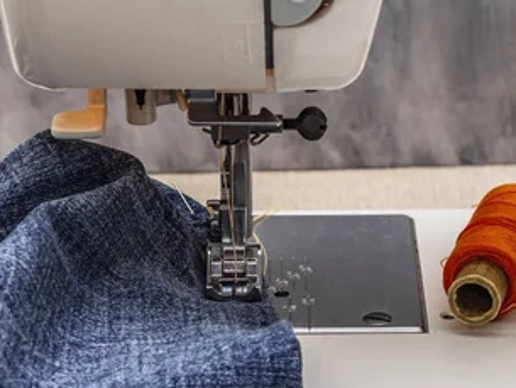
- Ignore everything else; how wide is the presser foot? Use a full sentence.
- From the image, the width of the presser foot is estimated at 1.7 centimetres.
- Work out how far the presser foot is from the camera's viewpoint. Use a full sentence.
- Along the camera's viewing axis, the presser foot is 52.8 centimetres out.
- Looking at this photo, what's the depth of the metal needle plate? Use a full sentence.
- In camera coordinates, the metal needle plate has a depth of 56.2 centimetres.
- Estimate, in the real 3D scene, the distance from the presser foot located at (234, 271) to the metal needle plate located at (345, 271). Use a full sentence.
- Taking depth into account, the presser foot located at (234, 271) and the metal needle plate located at (345, 271) are 4.8 centimetres apart.
